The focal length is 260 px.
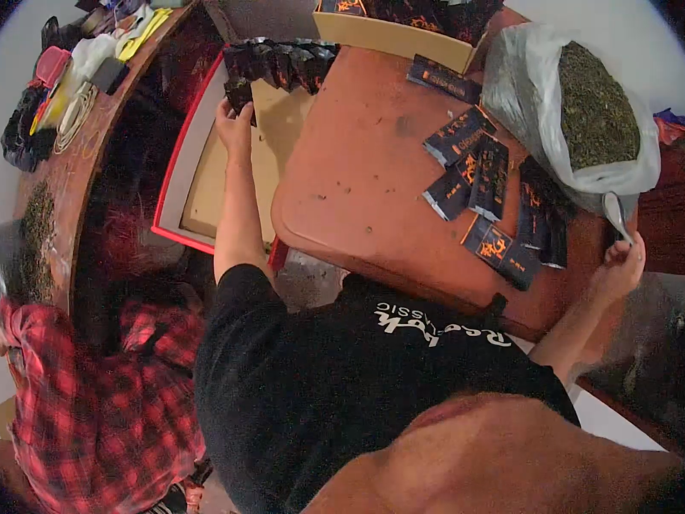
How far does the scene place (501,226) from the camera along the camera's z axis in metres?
0.34

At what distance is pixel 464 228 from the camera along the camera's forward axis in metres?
0.35

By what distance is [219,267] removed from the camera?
36.7cm

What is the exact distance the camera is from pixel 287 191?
1.324 feet

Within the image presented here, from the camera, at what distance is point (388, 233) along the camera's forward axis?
0.38 meters

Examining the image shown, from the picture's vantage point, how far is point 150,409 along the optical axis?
1.098ft

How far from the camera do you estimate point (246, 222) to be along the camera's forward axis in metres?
0.41

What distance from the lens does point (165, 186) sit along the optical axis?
50.2 centimetres
